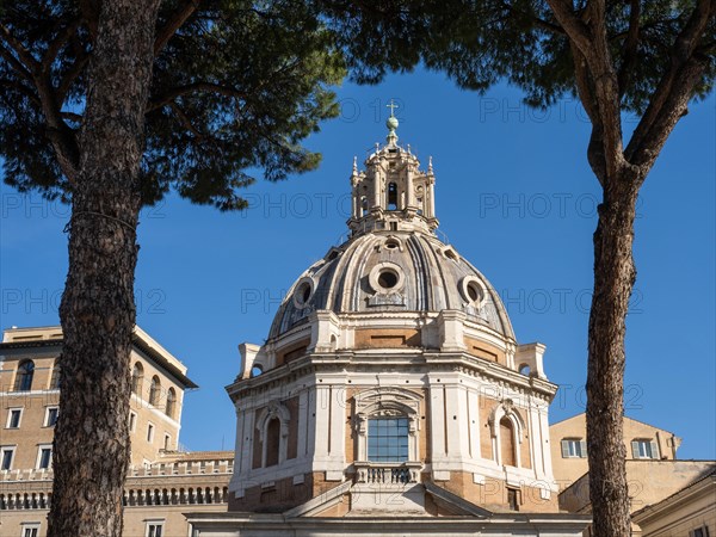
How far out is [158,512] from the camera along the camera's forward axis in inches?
1411

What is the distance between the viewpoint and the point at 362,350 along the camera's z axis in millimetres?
28609

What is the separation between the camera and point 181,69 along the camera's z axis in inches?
500

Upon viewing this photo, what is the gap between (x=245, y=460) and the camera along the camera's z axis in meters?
29.8

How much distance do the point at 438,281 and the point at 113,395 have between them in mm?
25527

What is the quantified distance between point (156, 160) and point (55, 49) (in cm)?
275

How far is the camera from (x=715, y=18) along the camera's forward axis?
37.7ft

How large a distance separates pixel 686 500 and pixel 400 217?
16524 mm

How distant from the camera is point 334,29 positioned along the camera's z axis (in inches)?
492

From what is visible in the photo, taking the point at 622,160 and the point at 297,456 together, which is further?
the point at 297,456

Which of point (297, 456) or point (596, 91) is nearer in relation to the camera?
point (596, 91)

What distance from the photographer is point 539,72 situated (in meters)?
12.7

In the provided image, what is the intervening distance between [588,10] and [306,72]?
4947 millimetres

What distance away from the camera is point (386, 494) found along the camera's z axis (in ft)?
85.6

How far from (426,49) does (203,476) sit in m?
27.7

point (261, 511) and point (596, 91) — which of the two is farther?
point (261, 511)

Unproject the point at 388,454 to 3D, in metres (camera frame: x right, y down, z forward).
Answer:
(0.98, 5.98, 27.28)

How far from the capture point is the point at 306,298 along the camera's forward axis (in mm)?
32594

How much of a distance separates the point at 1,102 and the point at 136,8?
5509 millimetres

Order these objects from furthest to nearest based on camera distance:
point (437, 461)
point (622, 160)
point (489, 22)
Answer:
point (437, 461) > point (489, 22) > point (622, 160)

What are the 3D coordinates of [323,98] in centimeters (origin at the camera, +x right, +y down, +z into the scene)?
(-57, -284, 1415)

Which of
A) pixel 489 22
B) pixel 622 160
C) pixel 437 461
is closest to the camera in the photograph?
pixel 622 160

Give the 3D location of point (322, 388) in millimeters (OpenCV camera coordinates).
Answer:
(-1164, 3965, 27984)
